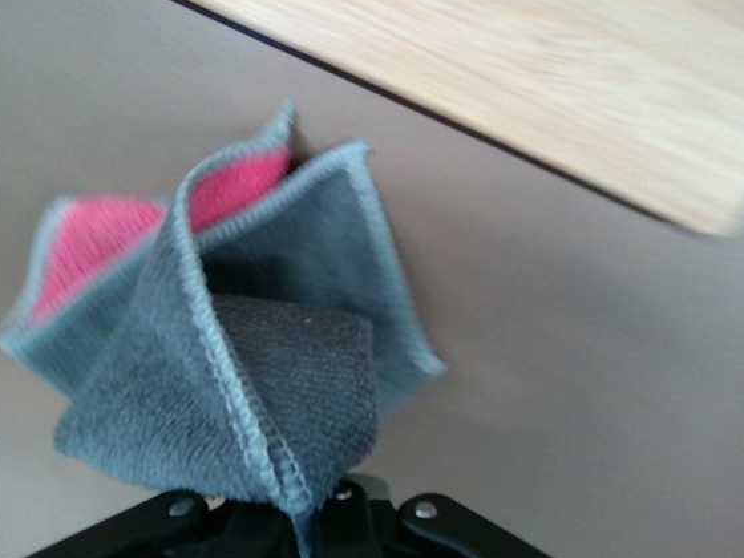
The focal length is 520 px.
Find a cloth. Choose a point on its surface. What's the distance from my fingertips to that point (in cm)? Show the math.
Where the fingertips would meet: pixel (321, 453), depth ≈ 16.4 cm
Cloth: pixel (226, 334), depth ≈ 13.2 cm
Ahead = object depth − fingertip depth = 13.2 − 16.4 = -3.2 cm
Right of the fingertips ≈ -2.2 cm
Down from the fingertips ≈ -4.2 cm
Straight-line distance = √(ahead² + right² + down²) = √((-3.2)² + (-2.2)² + (-4.2)²) = 5.7 cm
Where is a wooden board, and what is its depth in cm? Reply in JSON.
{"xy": [622, 65], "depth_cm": 14.6}
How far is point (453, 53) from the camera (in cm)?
15.0
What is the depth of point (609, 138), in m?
0.153
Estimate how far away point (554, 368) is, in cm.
18.6
